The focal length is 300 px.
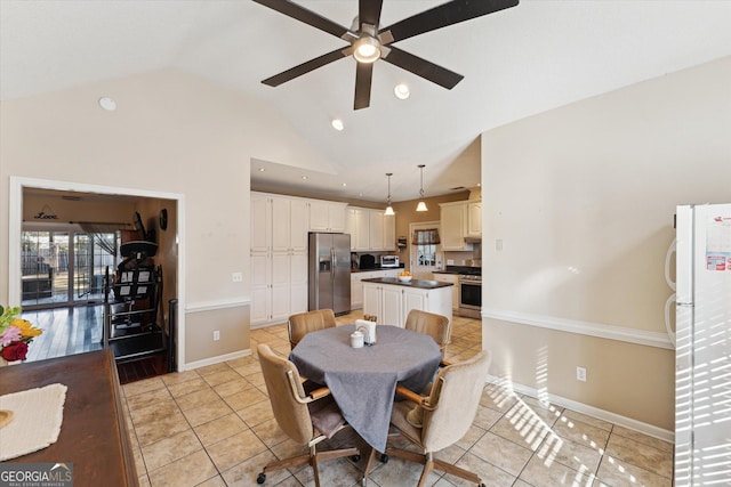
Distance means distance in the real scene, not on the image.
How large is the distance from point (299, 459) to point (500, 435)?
5.20ft

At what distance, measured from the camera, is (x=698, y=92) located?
7.17 ft

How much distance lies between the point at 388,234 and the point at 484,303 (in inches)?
180

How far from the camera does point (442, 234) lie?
6715 millimetres

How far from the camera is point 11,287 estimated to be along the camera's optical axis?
2680 millimetres

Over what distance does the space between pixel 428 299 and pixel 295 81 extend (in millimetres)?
3256

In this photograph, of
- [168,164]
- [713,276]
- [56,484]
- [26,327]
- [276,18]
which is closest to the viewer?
[56,484]

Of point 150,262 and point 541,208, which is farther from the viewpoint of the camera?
point 150,262

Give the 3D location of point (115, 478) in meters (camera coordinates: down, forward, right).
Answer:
(0.63, 0.80, -0.67)

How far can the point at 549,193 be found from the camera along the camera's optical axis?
2.85m

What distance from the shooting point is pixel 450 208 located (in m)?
6.55

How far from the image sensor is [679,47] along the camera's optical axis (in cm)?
212

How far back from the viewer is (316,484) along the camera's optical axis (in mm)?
1774

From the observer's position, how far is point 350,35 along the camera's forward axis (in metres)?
1.79

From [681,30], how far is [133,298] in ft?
21.8

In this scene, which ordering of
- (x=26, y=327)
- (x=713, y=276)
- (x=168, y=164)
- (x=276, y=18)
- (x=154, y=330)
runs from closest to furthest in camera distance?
(x=26, y=327)
(x=713, y=276)
(x=276, y=18)
(x=168, y=164)
(x=154, y=330)

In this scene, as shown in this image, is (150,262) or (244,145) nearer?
(244,145)

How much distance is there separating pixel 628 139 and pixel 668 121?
246 mm

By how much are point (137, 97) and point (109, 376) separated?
3172 millimetres

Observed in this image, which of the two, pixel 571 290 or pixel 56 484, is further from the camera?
pixel 571 290

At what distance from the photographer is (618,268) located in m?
2.50

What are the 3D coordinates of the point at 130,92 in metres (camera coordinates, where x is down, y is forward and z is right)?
(-1.64, 3.22, -2.55)

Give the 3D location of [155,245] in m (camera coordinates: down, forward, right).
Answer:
(0.04, 5.12, -3.62)
